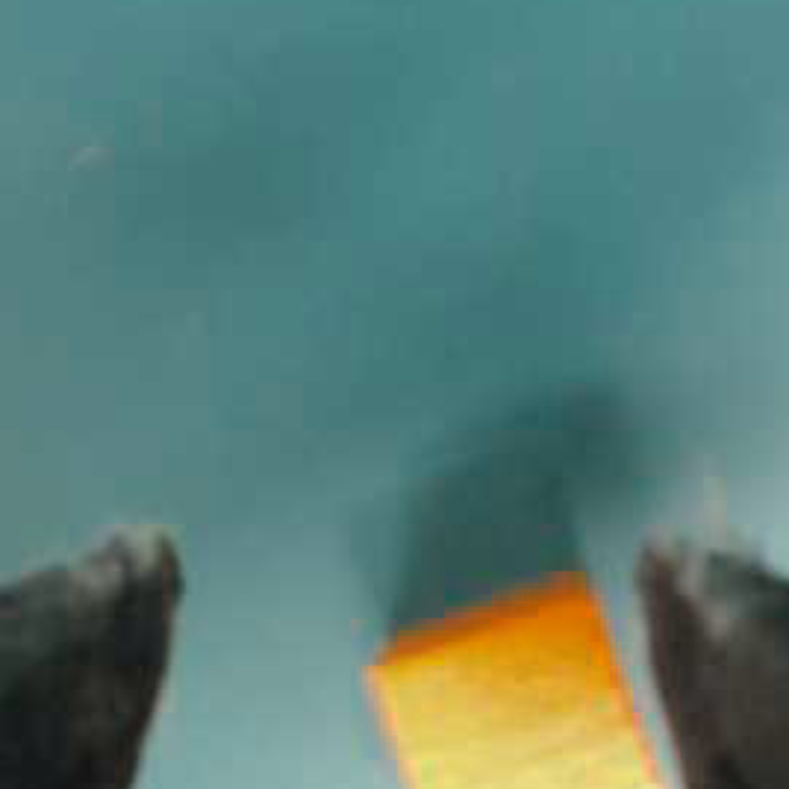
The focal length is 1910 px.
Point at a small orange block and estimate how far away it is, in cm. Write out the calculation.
Location: (507, 710)
Edges: (400, 769), (624, 686)
Size in the image = √((624 - 400)² + (769 - 686)²) = 239 px
Actual size ≈ 2.5 cm
Depth = focal length × actual size / size in the image = 1910 × 2.5 / 239 = 20.0 cm
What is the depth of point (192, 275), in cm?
22.7
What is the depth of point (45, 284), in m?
0.23
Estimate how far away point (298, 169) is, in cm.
22.5
